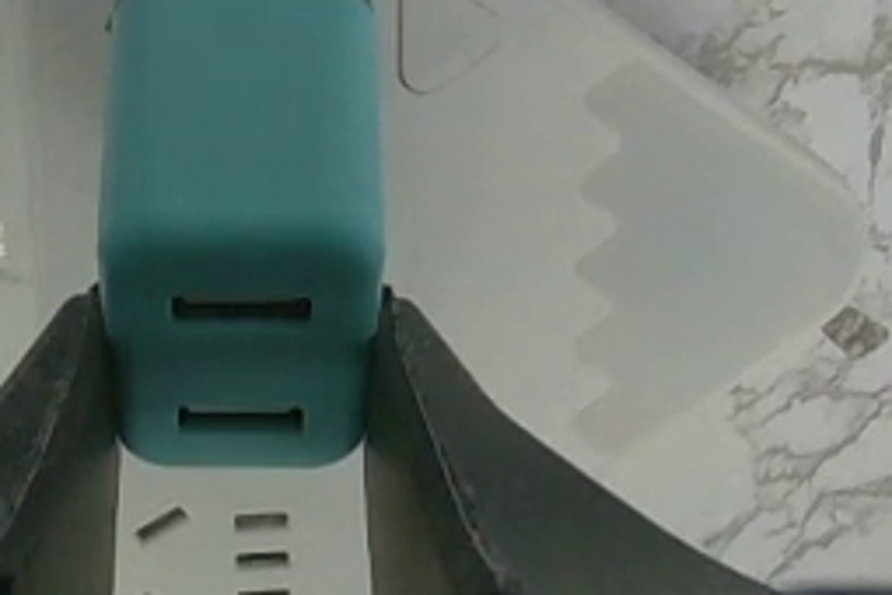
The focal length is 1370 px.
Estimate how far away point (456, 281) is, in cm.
22.9
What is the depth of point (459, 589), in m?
0.075
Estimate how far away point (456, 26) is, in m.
0.218
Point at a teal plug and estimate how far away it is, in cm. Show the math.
Location: (239, 239)
Edge pixels: (103, 190), (383, 190)
Apparent span = 383 - 103 = 280 px
Real span ~ 2.7 cm
Distance = focal length * real span / apparent span = 1370 * 2.7 / 280 = 13.2 cm
